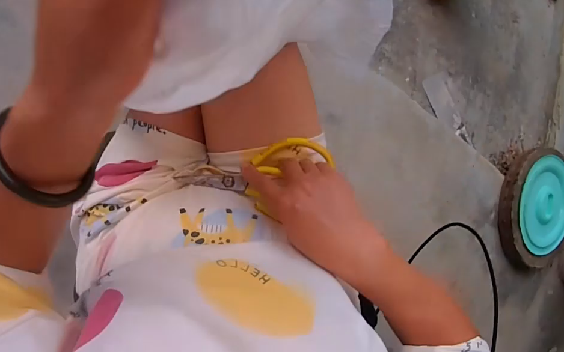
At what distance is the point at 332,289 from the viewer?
0.330m

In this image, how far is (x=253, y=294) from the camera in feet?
1.018

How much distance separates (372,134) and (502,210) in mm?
554

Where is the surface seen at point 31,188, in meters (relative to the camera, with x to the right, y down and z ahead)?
(-0.135, 0.009, 0.167)

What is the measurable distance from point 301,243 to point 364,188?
0.673 metres

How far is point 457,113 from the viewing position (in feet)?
3.847

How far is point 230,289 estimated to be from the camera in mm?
313

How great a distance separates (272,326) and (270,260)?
0.097 metres

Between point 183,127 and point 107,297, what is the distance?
0.829ft

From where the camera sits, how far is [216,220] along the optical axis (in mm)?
390

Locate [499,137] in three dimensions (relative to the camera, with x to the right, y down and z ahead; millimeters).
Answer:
(841, -131, 1237)

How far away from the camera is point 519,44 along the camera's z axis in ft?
4.224

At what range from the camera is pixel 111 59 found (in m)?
0.114

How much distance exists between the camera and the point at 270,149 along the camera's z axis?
0.431m

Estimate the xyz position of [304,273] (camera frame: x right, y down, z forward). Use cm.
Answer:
(2.3, 9.5, 35.0)

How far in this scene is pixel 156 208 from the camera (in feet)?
1.290
